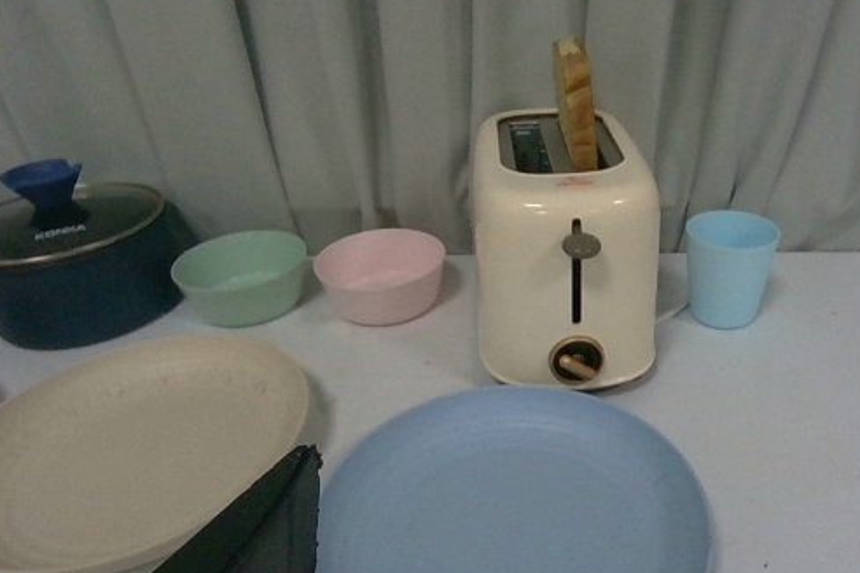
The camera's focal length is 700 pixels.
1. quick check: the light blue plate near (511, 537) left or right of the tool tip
Left
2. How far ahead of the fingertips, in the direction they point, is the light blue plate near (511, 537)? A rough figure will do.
20 centimetres
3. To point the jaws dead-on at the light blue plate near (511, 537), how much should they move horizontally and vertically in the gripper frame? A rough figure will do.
Left by 1 centimetre, down by 26 centimetres
